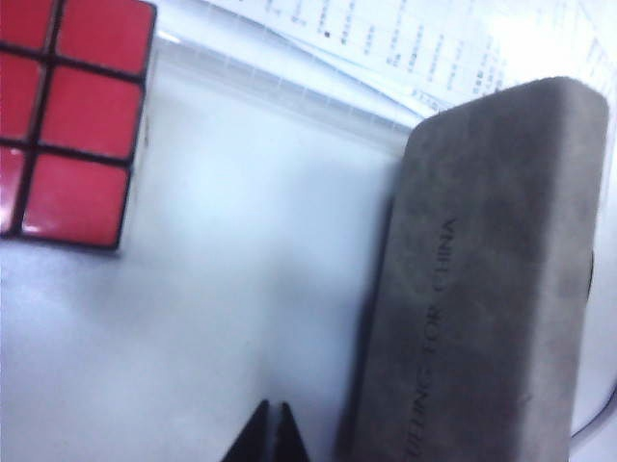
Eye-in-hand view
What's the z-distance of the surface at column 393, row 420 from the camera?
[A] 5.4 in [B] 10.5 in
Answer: [A] 5.4 in
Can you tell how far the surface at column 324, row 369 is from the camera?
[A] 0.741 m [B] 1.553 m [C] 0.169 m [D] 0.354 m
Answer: [C] 0.169 m
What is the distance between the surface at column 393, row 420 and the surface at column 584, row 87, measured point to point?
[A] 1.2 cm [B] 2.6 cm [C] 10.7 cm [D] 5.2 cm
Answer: [C] 10.7 cm
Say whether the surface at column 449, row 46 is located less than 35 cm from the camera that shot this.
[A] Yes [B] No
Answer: [A] Yes
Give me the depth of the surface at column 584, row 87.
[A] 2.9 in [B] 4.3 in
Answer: [B] 4.3 in
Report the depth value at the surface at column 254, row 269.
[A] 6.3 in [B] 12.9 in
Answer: [A] 6.3 in
